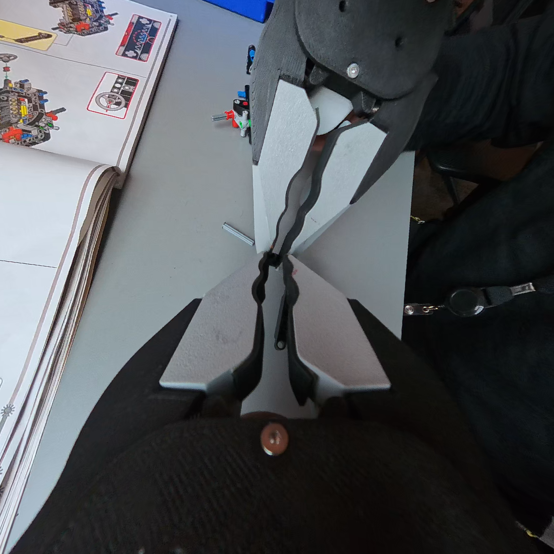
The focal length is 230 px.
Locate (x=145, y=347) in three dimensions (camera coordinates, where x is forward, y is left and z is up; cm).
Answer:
(7.5, 4.2, -2.3)

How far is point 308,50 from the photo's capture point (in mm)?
107

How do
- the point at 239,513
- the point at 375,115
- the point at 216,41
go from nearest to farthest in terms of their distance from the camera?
the point at 239,513 < the point at 375,115 < the point at 216,41

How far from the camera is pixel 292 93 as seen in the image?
11.6 centimetres

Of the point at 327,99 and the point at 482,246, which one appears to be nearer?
the point at 327,99

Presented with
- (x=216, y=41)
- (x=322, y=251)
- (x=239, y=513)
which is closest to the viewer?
(x=239, y=513)

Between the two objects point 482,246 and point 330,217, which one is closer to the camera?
point 330,217

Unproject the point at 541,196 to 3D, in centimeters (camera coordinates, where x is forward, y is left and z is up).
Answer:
(21.2, -24.0, 7.4)

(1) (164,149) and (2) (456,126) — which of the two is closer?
(1) (164,149)

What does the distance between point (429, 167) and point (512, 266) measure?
58.73 inches

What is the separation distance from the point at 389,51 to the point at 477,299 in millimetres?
222

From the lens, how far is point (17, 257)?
0.149 m

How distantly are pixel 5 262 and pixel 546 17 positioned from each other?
0.504 meters

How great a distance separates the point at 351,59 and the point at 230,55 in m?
0.271

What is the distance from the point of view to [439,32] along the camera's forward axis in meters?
0.109

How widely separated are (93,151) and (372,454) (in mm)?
276

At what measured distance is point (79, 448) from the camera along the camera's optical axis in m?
0.052

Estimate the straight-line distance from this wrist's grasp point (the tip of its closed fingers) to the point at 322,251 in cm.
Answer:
8.1

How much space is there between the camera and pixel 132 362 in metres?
0.070

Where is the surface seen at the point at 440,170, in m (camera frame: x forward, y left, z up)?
(0.338, -0.238, 0.155)

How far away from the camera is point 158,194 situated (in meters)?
0.205

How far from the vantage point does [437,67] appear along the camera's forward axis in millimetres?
238

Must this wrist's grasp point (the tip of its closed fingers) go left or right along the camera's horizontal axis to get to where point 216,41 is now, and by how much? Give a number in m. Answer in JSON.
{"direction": "left", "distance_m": 0.077}

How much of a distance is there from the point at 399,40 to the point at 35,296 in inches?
9.74

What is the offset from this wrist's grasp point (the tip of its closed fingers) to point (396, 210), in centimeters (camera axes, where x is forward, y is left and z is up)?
(10.8, -13.4, 6.0)

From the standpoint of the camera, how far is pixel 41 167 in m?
0.161

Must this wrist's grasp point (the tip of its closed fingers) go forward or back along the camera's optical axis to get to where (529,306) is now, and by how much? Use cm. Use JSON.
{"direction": "forward", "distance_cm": 4.5}
